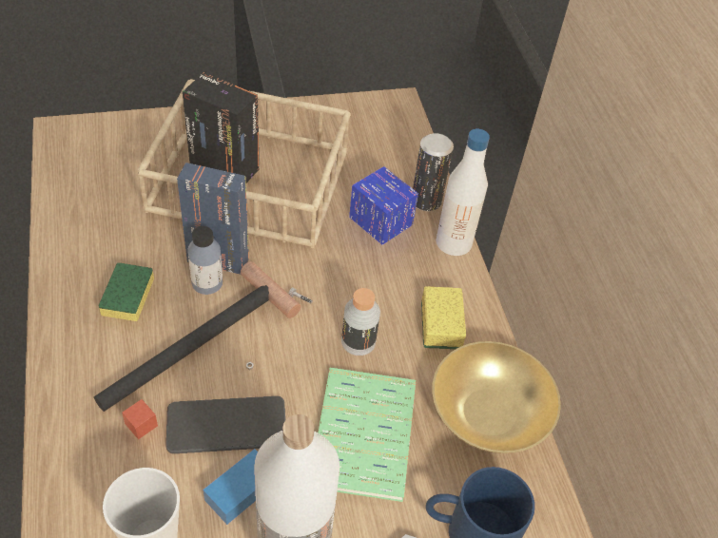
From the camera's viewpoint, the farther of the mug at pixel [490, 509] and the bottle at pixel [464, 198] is the bottle.
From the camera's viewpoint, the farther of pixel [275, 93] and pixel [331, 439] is pixel [275, 93].
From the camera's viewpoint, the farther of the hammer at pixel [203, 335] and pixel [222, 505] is the hammer at pixel [203, 335].
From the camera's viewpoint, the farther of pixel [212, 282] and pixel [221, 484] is pixel [212, 282].
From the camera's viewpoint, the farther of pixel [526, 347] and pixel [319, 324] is pixel [526, 347].
